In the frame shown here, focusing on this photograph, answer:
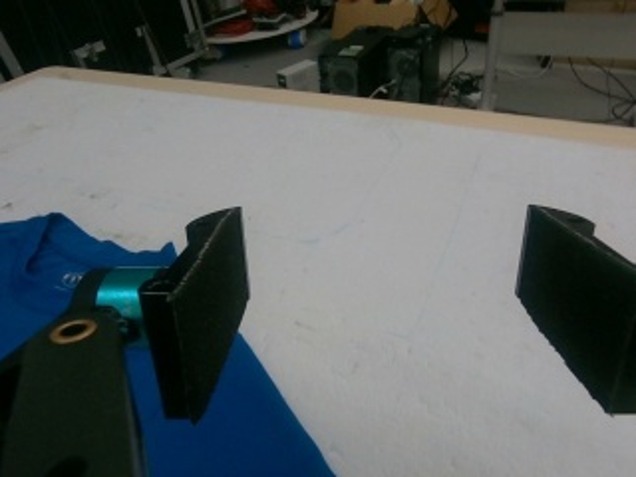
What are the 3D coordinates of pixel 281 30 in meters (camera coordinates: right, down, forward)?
(-0.214, -1.227, 2.554)

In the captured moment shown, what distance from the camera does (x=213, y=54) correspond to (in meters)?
2.53

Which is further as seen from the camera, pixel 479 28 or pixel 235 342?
pixel 479 28

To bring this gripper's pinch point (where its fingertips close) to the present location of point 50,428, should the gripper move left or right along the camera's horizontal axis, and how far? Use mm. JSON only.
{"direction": "left", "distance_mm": 45}

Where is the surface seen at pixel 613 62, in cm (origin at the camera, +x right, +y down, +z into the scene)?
(138.4, -82.5, 194.5)

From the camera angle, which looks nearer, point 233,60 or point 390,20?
point 390,20

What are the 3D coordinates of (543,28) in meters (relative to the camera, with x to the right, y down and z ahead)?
(0.801, -0.744, 1.485)

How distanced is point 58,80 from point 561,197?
0.69 m

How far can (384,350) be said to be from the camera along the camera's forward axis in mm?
229

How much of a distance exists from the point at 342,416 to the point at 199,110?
409mm

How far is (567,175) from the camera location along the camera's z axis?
0.33 meters

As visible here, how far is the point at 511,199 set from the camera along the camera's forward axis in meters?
0.32

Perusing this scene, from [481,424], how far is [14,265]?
1.040 feet

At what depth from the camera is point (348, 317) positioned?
25.0 cm

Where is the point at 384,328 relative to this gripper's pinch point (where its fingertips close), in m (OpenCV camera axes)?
(0.023, 0.042, 0.129)

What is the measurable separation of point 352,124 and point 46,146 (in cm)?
33.2

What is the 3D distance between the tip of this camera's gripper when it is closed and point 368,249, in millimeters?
182

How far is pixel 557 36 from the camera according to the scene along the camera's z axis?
148.3 centimetres

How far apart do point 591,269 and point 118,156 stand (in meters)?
0.45

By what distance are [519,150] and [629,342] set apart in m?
0.34

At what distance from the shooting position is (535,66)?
2.06m

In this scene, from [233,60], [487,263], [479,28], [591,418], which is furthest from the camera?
[233,60]

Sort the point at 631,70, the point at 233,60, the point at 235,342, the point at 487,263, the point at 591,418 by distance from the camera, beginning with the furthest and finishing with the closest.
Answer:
1. the point at 233,60
2. the point at 631,70
3. the point at 487,263
4. the point at 235,342
5. the point at 591,418

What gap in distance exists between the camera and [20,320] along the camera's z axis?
10.64 inches

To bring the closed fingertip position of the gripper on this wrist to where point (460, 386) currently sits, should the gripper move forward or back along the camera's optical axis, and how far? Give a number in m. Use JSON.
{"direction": "forward", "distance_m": 0.096}

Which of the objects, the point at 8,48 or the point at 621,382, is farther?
the point at 8,48

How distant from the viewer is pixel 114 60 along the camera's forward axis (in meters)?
1.87
